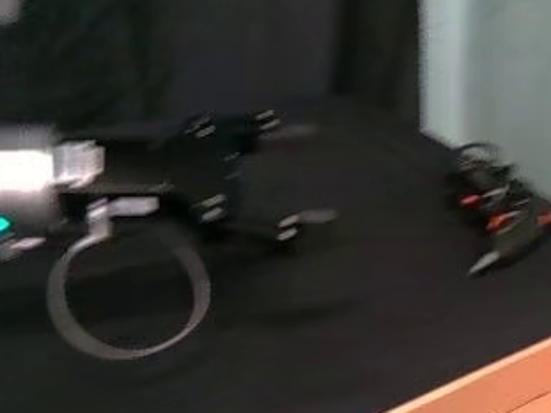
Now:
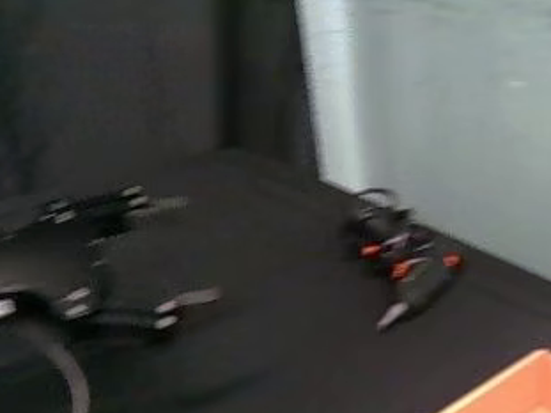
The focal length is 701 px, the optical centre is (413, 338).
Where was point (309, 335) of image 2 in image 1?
[405, 272]
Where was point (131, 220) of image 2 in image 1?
[262, 142]
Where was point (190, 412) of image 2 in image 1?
[294, 325]
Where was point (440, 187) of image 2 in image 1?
[537, 153]
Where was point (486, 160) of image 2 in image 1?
out of view
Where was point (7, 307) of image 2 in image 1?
[153, 205]
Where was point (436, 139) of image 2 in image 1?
[539, 105]
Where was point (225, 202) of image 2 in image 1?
[334, 144]
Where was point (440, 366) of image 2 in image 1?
[525, 313]
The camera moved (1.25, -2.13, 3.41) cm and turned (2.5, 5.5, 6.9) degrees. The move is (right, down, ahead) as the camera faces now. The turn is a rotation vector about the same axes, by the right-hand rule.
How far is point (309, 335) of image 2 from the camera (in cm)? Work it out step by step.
Match in image 1: (405, 272)
Lens distortion: small
With the camera's turn undone = (405, 272) rotated by (-2.5, -5.5, -6.9) degrees = (332, 308)
Disparity in y = 308 - 335 = -27 px
Pixels from centre = 308 - 338 = -30 px
Depth = (focal length * move down - pixels from centre * move ahead) / disparity = (701 * (-2.13) - (-30) * 3.41) / (-27) = (-1493.13 - (-102.3)) / (-27) = -1390.83 / (-27) = 51.5 cm
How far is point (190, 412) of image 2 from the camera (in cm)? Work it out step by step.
Match in image 1: (294, 325)
Lens distortion: small
With the camera's turn undone = (294, 325) rotated by (-2.5, -5.5, -6.9) degrees = (225, 374)
Disparity in y = 374 - 412 = -38 px
Pixels from centre = 374 - 338 = 36 px
Depth = (focal length * move down - pixels from centre * move ahead) / disparity = (701 * (-2.13) - 36 * 3.41) / (-38) = (-1493.13 - 122.76) / (-38) = -1615.89 / (-38) = 42.5 cm
